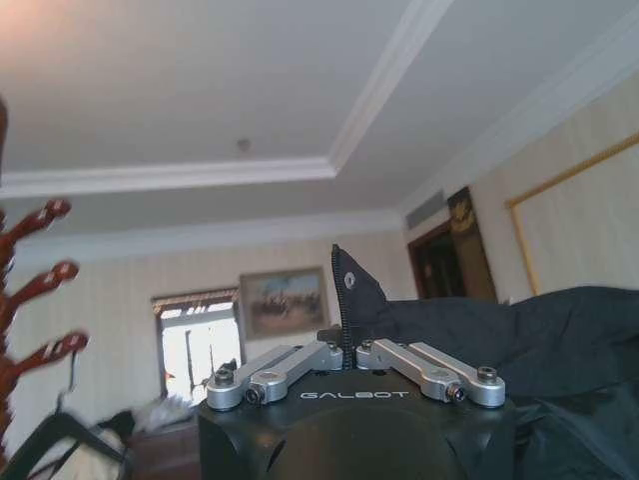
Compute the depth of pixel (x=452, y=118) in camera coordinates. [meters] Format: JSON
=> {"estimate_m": 2.51}
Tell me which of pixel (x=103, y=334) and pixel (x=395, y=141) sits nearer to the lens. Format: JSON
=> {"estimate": "pixel (x=395, y=141)"}
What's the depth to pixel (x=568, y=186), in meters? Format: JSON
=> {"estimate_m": 2.25}
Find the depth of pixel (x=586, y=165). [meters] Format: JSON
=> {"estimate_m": 2.13}
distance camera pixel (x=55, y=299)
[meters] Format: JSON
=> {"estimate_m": 3.28}
